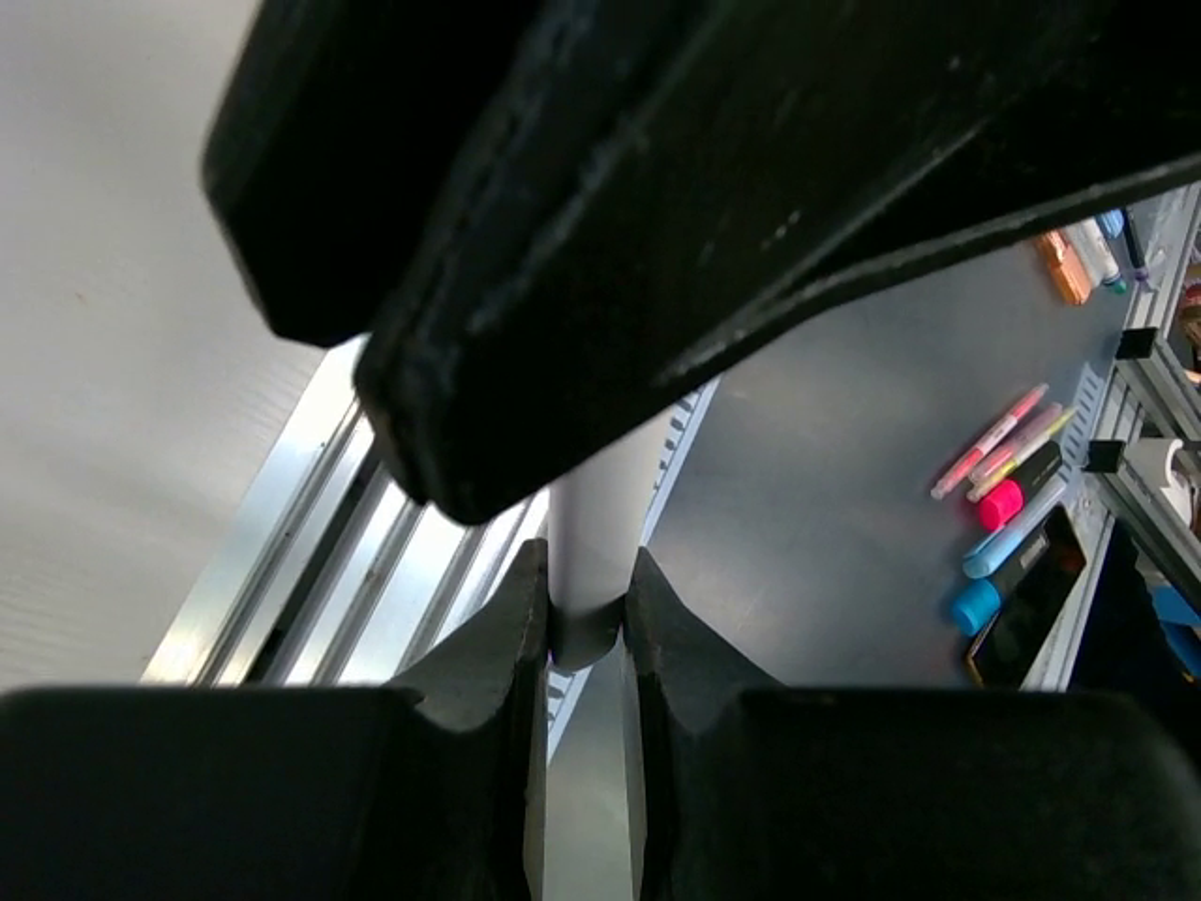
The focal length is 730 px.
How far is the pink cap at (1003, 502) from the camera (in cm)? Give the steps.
Physical span ≈ 3.9 cm
Edge pixels: (982, 524), (1019, 487)
Span in pixels = √((1019 - 982)² + (524 - 487)²) = 52 px
Depth = focal length × physical span / span in pixels = 730 × 3.9 / 52 = 54.8 cm
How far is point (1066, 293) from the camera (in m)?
0.564
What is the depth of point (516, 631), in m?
0.093
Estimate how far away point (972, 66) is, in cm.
4.6
